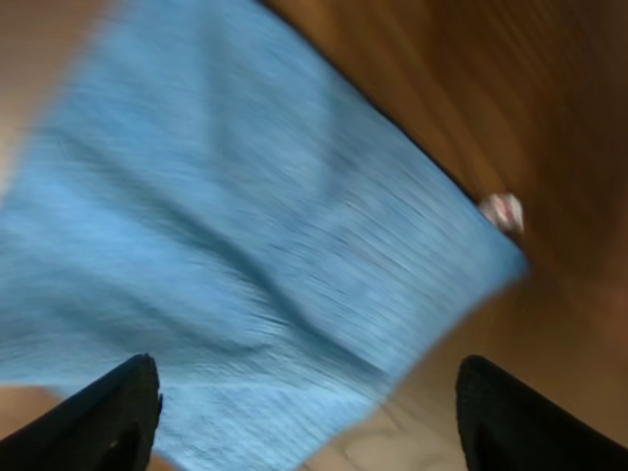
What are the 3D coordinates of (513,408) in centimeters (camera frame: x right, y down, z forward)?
(3.3, 2.9, 7.1)

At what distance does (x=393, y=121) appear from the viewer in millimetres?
257

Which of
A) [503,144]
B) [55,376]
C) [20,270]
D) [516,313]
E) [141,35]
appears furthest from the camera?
[516,313]

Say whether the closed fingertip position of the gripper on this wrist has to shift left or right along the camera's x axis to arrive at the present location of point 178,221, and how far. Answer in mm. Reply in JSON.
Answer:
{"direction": "left", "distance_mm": 75}

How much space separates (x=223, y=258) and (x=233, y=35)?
0.409 ft

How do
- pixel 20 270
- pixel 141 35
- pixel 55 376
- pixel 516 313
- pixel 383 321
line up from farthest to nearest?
pixel 516 313 > pixel 383 321 > pixel 55 376 > pixel 20 270 > pixel 141 35

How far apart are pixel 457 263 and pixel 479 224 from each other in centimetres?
3.2

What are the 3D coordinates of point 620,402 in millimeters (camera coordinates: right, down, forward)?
(314, 171, 441)

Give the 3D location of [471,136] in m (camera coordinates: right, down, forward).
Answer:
(0.102, -0.064, 0.277)

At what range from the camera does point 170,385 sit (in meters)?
0.282

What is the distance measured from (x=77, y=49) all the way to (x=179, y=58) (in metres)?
0.047

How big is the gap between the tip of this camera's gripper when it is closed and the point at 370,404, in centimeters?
27.1

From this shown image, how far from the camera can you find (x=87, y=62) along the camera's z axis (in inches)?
7.91

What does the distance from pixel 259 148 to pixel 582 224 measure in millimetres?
260

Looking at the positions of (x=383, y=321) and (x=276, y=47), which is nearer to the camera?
(x=276, y=47)

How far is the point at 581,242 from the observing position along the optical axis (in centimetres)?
34.0

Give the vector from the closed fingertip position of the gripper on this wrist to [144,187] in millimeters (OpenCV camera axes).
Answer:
(-90, -61, 135)

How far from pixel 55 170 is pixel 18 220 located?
34mm

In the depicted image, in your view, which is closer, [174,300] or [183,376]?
[174,300]

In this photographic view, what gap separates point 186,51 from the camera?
8.32 inches

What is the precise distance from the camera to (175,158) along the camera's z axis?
0.229 metres

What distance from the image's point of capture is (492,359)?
361mm

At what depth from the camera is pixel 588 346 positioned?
391 mm

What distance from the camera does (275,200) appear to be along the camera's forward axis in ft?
0.835

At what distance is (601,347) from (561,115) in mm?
235

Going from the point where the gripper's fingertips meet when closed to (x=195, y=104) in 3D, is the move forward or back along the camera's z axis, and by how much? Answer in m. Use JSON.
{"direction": "forward", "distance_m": 0.127}

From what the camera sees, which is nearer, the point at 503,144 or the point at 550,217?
the point at 503,144
